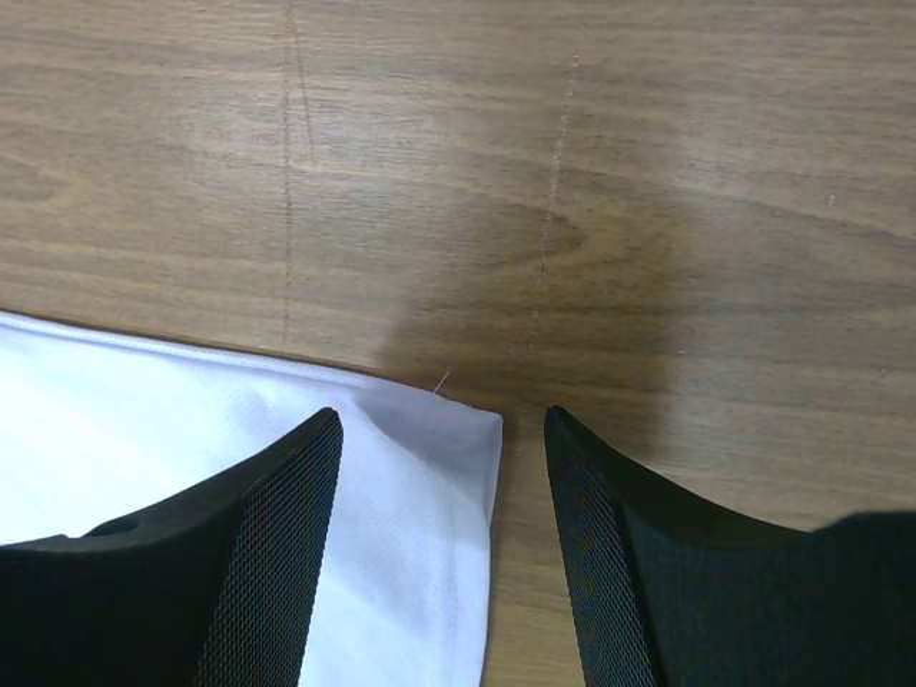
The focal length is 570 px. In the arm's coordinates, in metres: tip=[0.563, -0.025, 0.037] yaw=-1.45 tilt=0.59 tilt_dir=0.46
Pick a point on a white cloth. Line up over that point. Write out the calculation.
White cloth: pixel (116, 421)
Going straight down, the gripper lands at: (451, 403)
Gap right in the image ≈ -0.120 m
Gap up in the image ≈ -0.018 m
Image right, in the arm's axes = (cos(yaw), sin(yaw)) = (cos(-1.45), sin(-1.45)) = (0.121, -0.993)
Image up, in the arm's axes = (-sin(yaw), cos(yaw)) = (0.993, 0.121)
Move = gap right · image right + gap up · image up = -0.120 · (0.121, -0.993) + (-0.018) · (0.993, 0.121) = (-0.032, 0.117) m
Target = tip + move = (0.563, -0.025) + (-0.032, 0.117) = (0.531, 0.092) m
Length of the move = √((-0.032)² + 0.117²) = 0.121 m
Lined up before the move (within 0.02 m)? 0.121 ≥ 0.02, so no
